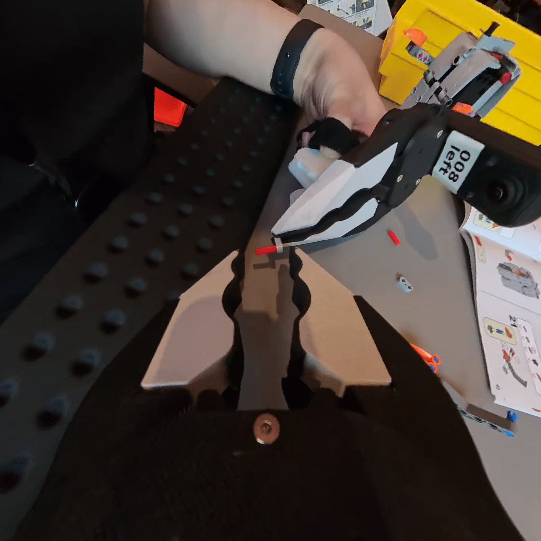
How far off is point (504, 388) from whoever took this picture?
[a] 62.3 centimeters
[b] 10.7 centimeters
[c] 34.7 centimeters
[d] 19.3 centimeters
d
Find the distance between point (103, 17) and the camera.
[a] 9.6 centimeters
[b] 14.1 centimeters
b
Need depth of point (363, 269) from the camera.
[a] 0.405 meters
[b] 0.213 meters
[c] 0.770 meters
b
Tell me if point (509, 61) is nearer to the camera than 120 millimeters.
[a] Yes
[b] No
b
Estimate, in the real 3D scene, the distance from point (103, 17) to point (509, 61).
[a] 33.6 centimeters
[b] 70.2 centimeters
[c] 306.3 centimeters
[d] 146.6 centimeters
a
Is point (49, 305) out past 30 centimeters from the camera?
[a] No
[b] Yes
a
